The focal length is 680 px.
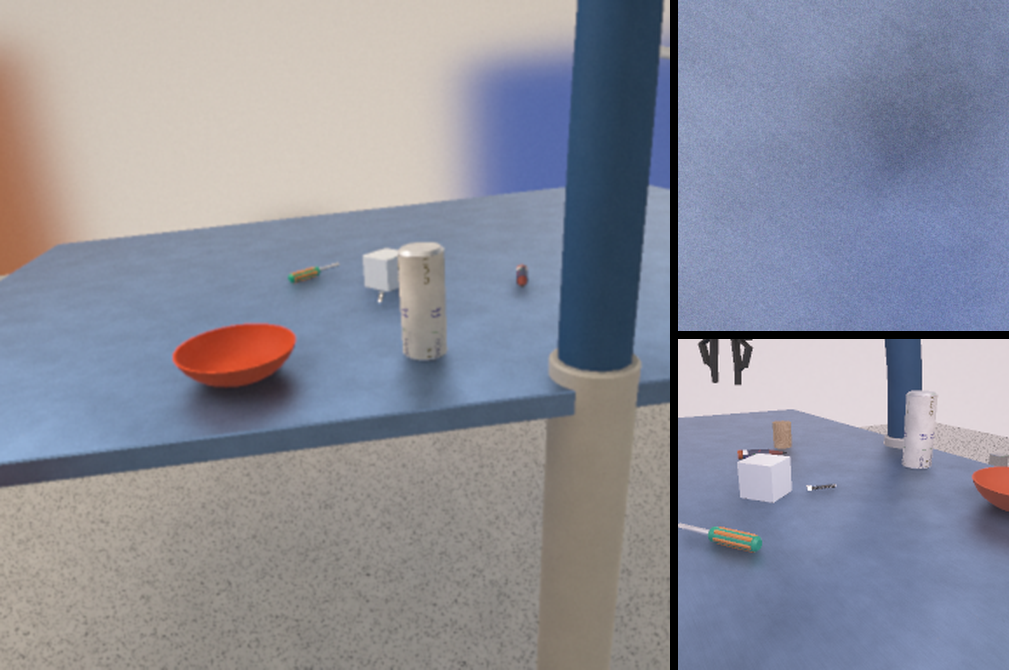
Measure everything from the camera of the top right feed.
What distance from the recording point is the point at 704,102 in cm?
26.9

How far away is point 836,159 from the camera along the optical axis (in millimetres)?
271

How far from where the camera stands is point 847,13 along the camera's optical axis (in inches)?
10.06

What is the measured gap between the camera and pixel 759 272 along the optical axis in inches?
11.27

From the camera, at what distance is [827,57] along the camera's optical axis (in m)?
0.26

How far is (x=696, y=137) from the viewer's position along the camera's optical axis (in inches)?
10.76

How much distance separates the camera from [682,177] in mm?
278

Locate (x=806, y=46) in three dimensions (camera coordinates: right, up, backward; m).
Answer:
(-0.014, 0.045, -0.260)

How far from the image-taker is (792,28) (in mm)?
259

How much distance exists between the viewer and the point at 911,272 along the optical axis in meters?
0.28
